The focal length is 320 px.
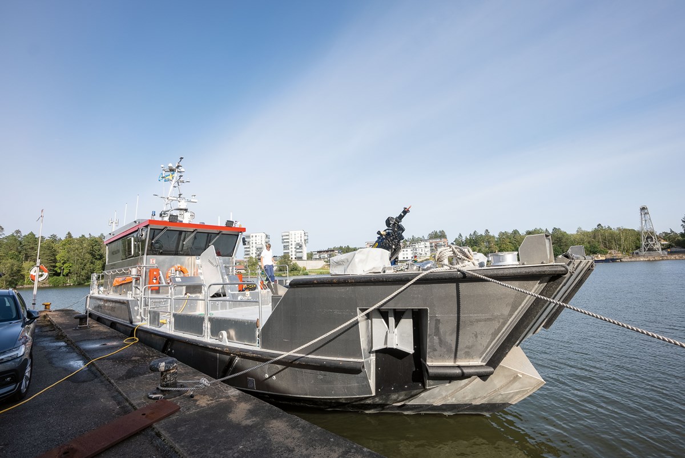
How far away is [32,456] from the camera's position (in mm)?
2562

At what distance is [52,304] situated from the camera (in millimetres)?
26484

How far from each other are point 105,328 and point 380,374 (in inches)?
307

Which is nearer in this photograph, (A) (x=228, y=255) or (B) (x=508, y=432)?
(B) (x=508, y=432)

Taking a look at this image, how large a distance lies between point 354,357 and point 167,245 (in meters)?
6.68

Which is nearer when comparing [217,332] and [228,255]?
[217,332]

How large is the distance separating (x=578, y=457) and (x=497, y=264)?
2973mm

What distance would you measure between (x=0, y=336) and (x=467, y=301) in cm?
544

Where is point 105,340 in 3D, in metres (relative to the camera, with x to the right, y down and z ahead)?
(-5.00, 2.35, 6.78)

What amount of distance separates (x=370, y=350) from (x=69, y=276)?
233 ft

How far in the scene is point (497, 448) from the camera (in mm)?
4367

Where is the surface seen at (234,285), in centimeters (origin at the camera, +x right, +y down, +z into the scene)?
(-263, 139, 785)

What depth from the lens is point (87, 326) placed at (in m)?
8.55

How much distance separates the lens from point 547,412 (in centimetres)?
550

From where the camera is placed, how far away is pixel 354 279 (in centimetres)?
380

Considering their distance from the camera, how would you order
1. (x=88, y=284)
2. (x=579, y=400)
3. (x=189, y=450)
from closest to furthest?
(x=189, y=450) < (x=579, y=400) < (x=88, y=284)

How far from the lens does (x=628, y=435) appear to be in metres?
4.73

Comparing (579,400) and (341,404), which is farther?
(579,400)

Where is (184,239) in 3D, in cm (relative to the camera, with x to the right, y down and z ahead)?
(-424, 28, 858)

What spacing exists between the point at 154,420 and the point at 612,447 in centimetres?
579

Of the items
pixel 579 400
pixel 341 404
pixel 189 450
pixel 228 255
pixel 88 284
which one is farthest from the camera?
pixel 88 284

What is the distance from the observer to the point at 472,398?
3.99m

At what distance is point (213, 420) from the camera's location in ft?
9.41
